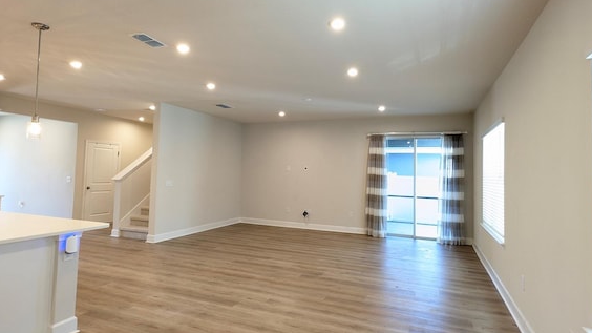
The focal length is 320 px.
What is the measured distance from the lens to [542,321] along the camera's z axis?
236cm

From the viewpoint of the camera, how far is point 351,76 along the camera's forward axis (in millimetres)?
4161

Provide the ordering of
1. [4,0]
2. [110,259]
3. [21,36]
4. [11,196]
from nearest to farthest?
1. [4,0]
2. [21,36]
3. [110,259]
4. [11,196]

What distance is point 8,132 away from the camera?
24.4 feet

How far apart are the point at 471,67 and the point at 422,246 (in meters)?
3.68

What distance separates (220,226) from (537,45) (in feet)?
22.8

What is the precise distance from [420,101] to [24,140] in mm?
8592

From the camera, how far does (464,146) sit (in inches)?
257

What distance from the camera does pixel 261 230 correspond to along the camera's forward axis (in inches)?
297

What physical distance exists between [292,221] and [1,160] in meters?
6.79

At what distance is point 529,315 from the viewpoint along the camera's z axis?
8.68 feet

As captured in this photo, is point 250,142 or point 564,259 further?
point 250,142

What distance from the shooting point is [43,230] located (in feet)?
8.14

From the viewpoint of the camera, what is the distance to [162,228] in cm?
616

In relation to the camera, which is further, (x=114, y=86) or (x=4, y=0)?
(x=114, y=86)

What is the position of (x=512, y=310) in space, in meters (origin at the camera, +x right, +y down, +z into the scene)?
(2.11, 1.40, 3.12)

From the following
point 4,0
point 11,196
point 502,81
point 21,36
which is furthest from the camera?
point 11,196

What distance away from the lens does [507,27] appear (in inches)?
105

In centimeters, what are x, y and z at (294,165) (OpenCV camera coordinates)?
(-3, -3, 810)

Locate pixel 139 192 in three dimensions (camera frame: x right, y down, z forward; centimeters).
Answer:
(-348, 58, 722)

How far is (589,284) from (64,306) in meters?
3.61

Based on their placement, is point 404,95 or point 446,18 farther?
point 404,95

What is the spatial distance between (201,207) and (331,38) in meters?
5.33
